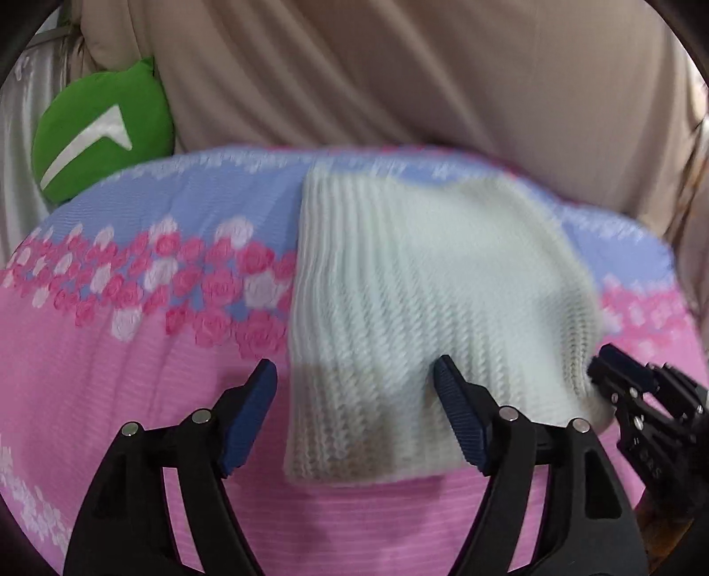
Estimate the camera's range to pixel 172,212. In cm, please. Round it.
Approx. 26 centimetres
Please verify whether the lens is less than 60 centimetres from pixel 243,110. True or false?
True
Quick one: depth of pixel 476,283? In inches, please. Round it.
Approx. 6 inches
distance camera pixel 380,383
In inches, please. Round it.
Approx. 5 inches
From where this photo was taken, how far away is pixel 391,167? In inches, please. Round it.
Approx. 13 inches
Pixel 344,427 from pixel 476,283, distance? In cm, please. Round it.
Approx. 10 centimetres
